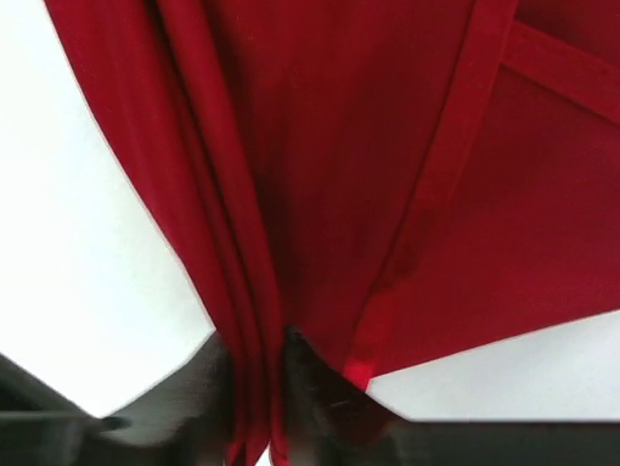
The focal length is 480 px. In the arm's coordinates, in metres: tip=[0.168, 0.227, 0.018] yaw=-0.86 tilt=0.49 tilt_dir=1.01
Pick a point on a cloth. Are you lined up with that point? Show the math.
Cloth: at (392, 170)
Where the gripper would land: (257, 334)
Gap right in the image ≈ 0.037 m
Gap up in the image ≈ 0.052 m
Image right, in the arm's axes = (cos(yaw), sin(yaw)) = (cos(-0.86), sin(-0.86)) = (0.652, -0.758)
Image up, in the arm's axes = (-sin(yaw), cos(yaw)) = (0.758, 0.652)
Move = gap right * image right + gap up * image up = 0.037 * (0.652, -0.758) + 0.052 * (0.758, 0.652) = (0.064, 0.006) m
New position = tip + move = (0.168, 0.227) + (0.064, 0.006) = (0.232, 0.233) m
Distance to move = sqrt(0.064^2 + 0.006^2) = 0.064 m
Lined up (within 0.02 m)? 0.064 >= 0.02, so no
